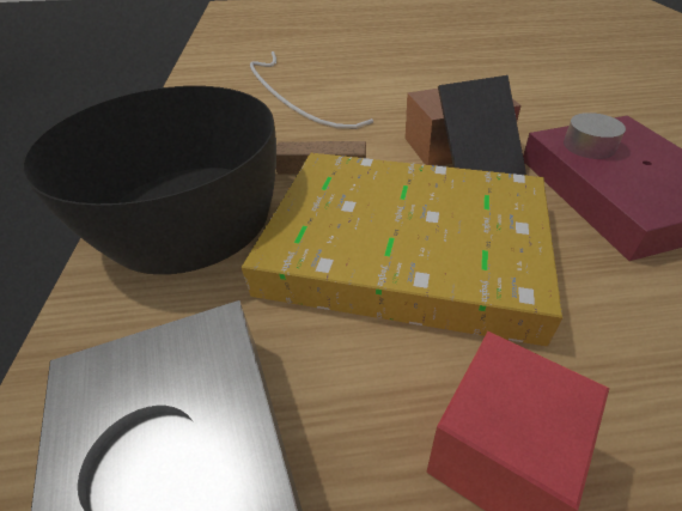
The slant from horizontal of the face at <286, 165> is 90 deg.
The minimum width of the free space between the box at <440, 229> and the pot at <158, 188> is 8mm.
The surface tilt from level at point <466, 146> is 49 deg.
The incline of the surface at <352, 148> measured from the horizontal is 3 deg.
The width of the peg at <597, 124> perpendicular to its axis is 35mm.
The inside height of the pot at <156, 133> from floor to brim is 58mm.
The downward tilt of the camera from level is 44 deg.
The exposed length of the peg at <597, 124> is 17mm.
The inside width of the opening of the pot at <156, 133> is 134mm.
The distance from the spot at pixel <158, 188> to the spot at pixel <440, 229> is 209mm.
